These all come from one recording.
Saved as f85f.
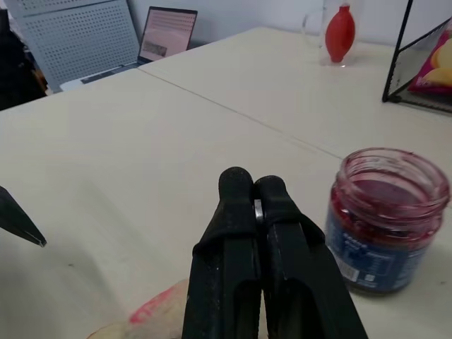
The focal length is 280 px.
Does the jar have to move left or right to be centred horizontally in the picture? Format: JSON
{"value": "left"}
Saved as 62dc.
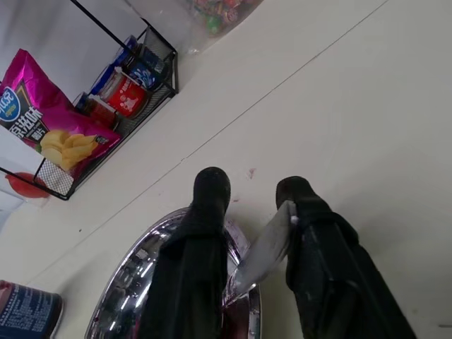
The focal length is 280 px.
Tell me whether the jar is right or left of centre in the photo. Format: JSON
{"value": "left"}
